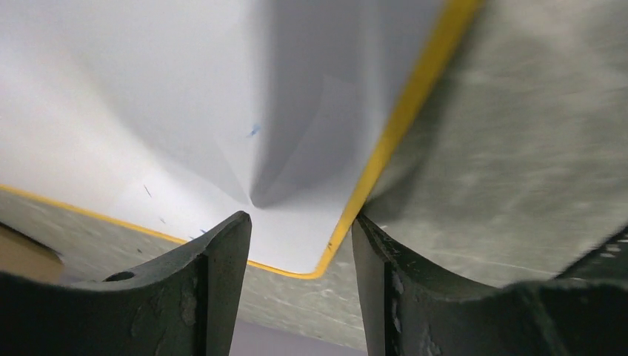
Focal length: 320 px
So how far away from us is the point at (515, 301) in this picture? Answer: 3.5 centimeters from the camera.
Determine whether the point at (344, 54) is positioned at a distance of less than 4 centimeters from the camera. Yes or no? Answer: no
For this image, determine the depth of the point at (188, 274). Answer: Close to 7.8 centimeters.
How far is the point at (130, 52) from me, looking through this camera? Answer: Roughly 10.0 centimeters from the viewpoint.
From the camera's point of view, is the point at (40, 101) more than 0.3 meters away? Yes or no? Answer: no
